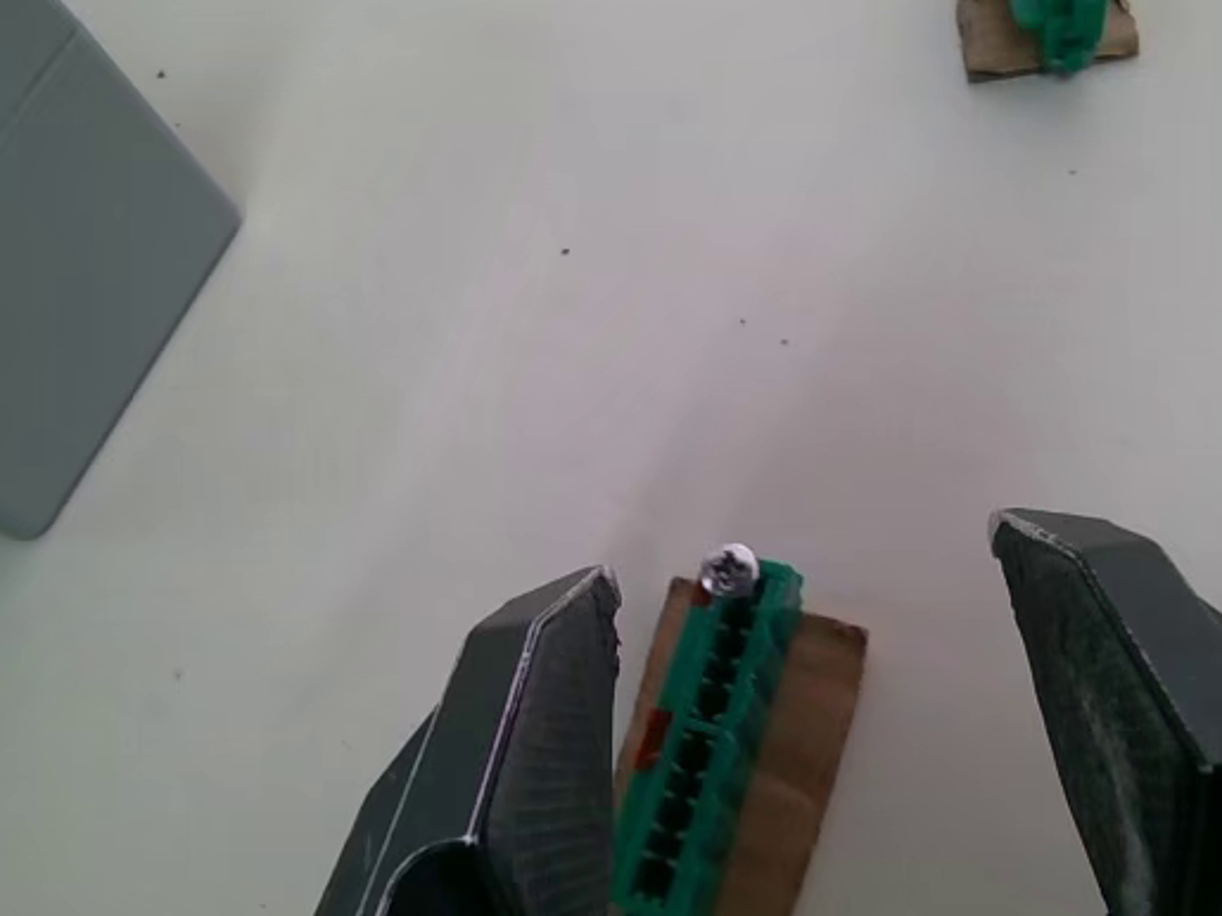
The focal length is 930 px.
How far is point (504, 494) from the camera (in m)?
0.133
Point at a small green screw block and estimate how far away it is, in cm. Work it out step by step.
Position in the image: (1059, 5)
Edge pixels: (1019, 22), (1104, 22)
Size in pixels = 1104 - 1019 = 85 px
Real size ≈ 1.3 cm
Depth = focal length · real size / size in pixels = 930 · 1.3 / 85 = 14.2 cm
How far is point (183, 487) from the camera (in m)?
0.141
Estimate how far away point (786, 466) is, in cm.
13.0
